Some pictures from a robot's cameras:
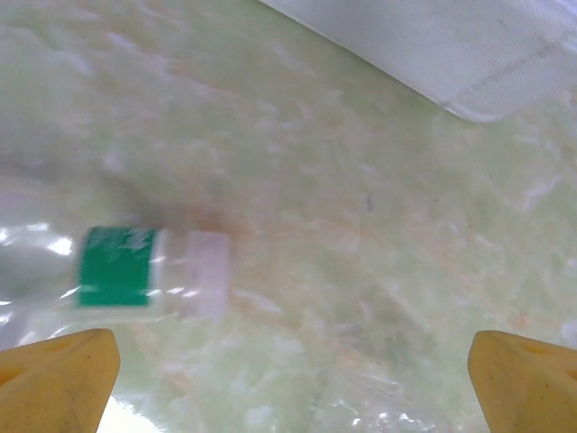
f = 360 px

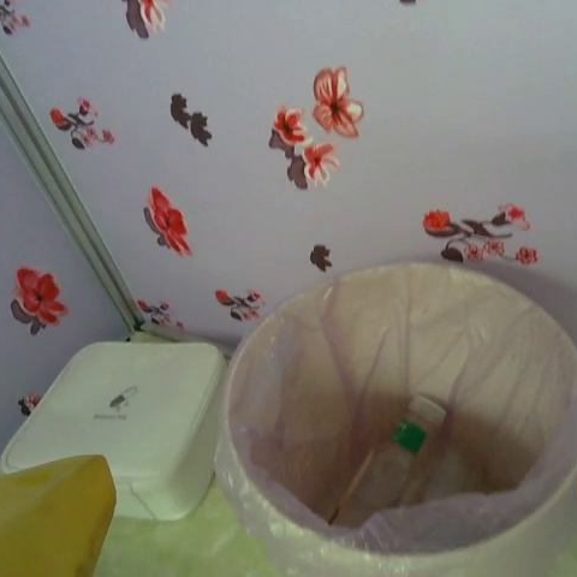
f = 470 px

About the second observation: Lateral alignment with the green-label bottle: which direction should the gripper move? Right
